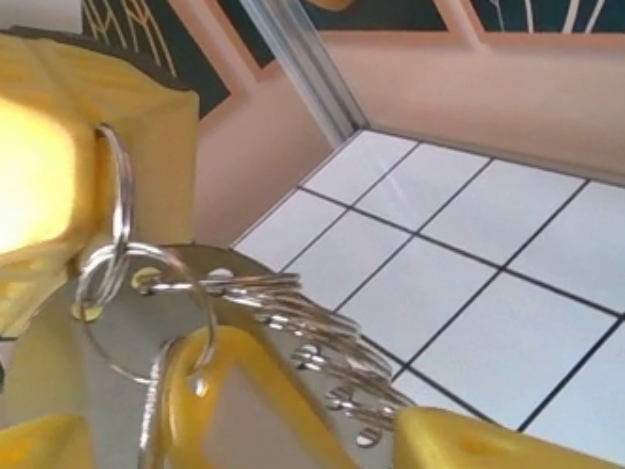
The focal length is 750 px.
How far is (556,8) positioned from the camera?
0.51 metres

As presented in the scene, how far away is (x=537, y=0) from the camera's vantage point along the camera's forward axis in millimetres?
521

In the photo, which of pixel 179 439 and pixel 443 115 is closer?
pixel 179 439

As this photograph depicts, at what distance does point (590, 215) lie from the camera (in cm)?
55.2

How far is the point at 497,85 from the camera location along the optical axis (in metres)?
0.63

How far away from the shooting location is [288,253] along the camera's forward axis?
28.23 inches

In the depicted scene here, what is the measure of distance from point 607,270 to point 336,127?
0.42 metres

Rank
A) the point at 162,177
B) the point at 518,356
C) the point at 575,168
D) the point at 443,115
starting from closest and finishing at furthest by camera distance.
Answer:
1. the point at 162,177
2. the point at 518,356
3. the point at 575,168
4. the point at 443,115

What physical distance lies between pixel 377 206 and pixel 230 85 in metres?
0.23

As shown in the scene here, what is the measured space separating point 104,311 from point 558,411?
0.40m

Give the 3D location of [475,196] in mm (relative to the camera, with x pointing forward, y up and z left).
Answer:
(635, 32, -133)

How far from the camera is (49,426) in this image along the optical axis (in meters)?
0.08

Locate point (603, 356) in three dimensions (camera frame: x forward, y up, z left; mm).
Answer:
(459, -70, -167)

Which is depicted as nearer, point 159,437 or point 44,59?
point 159,437

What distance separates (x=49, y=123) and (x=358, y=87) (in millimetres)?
751

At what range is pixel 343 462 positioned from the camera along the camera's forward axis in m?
0.10

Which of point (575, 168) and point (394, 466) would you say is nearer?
point (394, 466)

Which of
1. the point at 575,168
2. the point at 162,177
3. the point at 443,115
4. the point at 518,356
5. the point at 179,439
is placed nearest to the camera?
the point at 179,439

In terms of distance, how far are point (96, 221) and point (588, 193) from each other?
530mm

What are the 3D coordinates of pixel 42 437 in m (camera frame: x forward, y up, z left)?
(0.080, -0.022, 0.030)

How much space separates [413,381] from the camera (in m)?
0.52

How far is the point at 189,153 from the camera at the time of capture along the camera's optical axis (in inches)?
4.62
